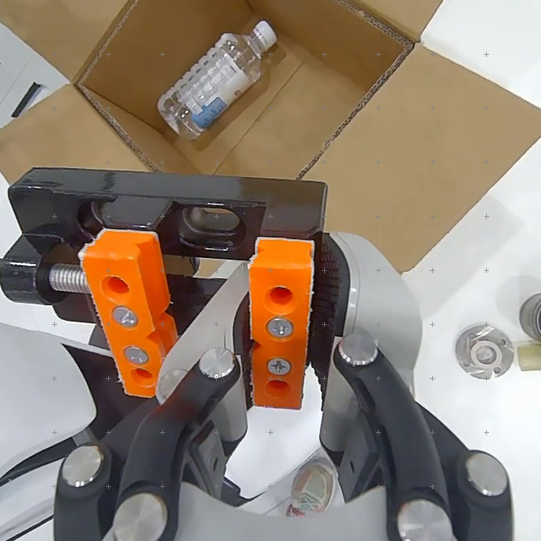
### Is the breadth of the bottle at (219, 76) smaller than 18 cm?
yes

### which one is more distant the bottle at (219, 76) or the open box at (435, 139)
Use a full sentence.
Comparing the bottle at (219, 76) with the open box at (435, 139), the object at greater depth is the bottle.

